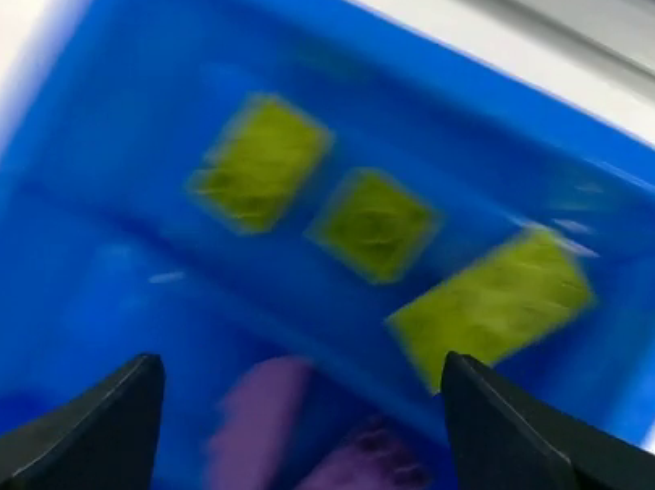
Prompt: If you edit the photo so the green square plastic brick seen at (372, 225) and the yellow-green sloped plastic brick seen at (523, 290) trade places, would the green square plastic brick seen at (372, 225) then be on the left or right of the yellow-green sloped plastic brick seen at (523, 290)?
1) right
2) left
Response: 1) right

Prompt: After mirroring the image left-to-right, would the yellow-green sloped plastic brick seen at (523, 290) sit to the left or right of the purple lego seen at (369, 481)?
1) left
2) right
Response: 1) left

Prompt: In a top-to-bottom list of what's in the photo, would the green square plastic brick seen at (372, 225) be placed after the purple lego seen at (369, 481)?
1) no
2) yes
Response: 1) no

